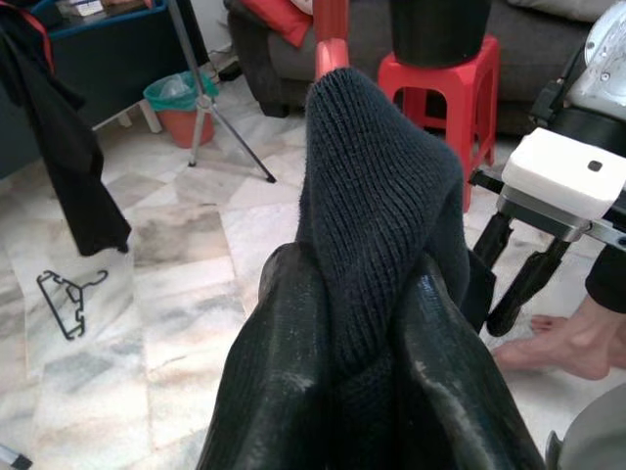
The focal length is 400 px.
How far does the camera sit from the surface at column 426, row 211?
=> The surface at column 426, row 211 appears at a camera distance of 7 cm.
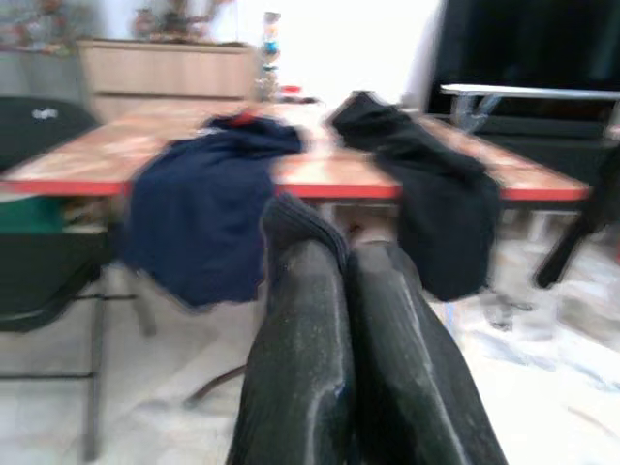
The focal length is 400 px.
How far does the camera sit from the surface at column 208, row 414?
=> The surface at column 208, row 414 appears at a camera distance of 101 cm.
